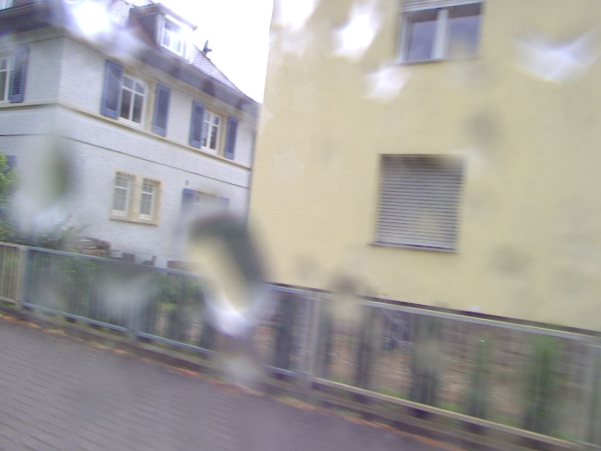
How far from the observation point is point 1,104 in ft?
48.9

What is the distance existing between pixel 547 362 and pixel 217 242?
15950 millimetres

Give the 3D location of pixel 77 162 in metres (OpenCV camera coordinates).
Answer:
(-6.05, -1.65, 13.90)

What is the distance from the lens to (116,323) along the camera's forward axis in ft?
21.3

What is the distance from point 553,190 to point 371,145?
293cm

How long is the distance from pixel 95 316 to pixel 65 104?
8681 mm

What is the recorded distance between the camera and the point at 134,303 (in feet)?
19.5

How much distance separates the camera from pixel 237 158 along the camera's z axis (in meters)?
20.0

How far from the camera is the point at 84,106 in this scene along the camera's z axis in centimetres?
1398

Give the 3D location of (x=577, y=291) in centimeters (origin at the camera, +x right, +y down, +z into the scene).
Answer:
(392, 91, 737)

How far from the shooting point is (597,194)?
24.2 feet

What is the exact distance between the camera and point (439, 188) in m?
8.65

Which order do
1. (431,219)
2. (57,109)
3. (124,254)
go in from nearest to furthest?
1. (431,219)
2. (57,109)
3. (124,254)

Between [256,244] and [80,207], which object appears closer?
[256,244]

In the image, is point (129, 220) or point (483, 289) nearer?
point (483, 289)

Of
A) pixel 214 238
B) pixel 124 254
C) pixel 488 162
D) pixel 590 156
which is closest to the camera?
pixel 590 156

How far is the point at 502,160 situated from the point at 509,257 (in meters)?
1.42

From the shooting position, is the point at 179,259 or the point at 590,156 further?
the point at 179,259

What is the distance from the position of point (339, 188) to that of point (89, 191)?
8.28 m

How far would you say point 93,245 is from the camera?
14154 millimetres

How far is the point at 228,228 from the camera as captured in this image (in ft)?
65.1

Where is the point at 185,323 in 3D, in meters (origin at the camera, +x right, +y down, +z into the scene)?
(-1.38, 1.14, 6.12)

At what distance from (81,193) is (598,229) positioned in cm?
1221
